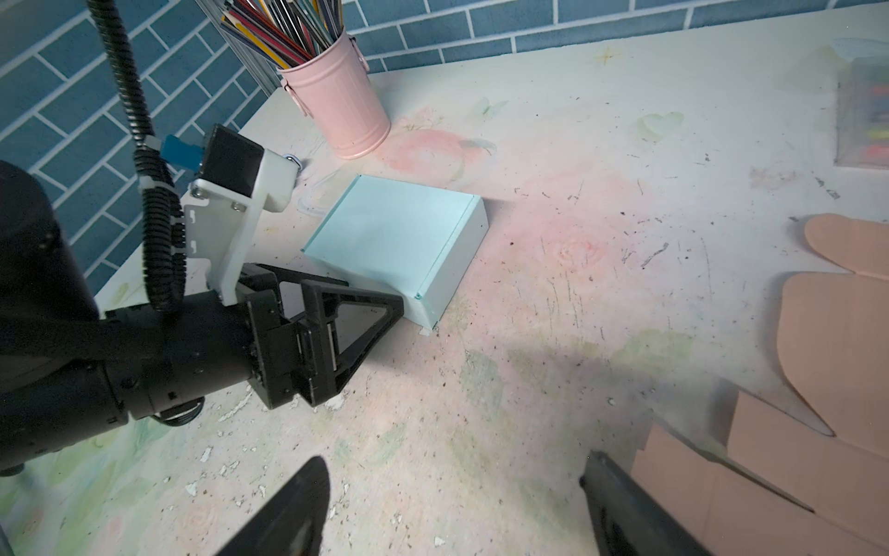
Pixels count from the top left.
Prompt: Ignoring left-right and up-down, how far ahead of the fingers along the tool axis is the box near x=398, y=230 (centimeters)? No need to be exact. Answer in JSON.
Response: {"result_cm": 21}

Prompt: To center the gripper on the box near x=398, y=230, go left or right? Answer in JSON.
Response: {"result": "left"}

